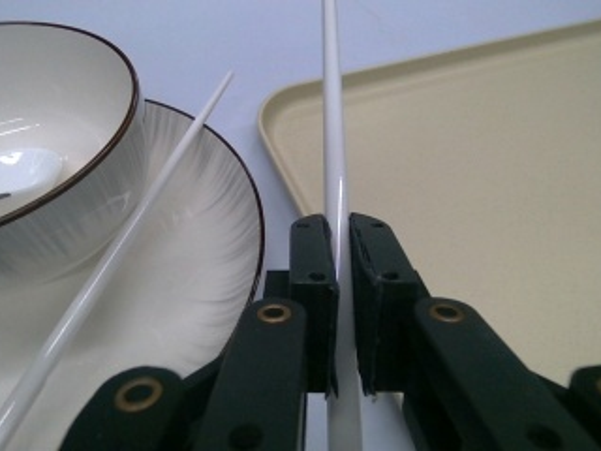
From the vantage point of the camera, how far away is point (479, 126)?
249mm

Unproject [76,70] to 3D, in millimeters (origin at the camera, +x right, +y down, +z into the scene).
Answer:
(-95, -66, 171)

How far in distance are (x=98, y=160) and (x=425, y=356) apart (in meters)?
0.107

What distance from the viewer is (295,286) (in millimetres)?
77

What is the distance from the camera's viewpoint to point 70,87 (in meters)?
0.175

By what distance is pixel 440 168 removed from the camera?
226 millimetres

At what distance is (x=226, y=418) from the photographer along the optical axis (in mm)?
50

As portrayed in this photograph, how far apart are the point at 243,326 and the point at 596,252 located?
0.201 meters

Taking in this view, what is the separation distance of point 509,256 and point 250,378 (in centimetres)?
17.4

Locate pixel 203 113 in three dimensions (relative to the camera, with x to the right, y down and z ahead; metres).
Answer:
(-0.047, -0.055, 0.198)

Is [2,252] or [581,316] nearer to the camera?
[2,252]

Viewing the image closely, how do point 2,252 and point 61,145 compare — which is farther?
point 61,145

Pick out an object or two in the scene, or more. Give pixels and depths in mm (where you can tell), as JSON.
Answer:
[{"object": "white dark-rimmed plate", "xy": [198, 233], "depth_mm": 185}, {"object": "white bowl", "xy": [17, 104], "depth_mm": 176}, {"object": "white chopstick", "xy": [331, 121]}]

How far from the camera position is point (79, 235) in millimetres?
131

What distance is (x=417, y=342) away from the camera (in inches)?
2.73

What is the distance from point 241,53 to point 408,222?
0.566 feet

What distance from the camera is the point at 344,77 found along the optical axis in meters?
0.258
